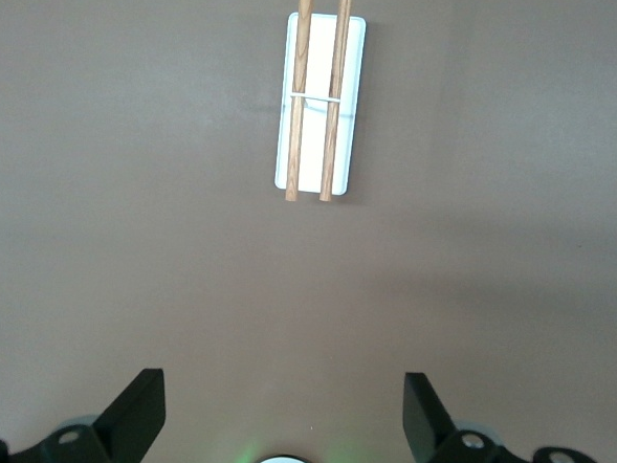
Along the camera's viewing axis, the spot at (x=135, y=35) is 23.2 inches out.
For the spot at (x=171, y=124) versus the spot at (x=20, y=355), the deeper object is the spot at (x=20, y=355).
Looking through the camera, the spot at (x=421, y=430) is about 4.8 inches away.
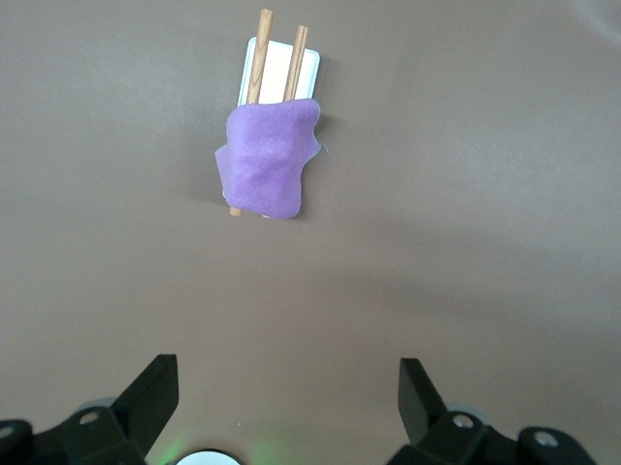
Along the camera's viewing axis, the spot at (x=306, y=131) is 19.6 inches out.
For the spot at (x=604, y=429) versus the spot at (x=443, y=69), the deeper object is the spot at (x=604, y=429).
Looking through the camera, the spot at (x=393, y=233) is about 24.1 inches away.
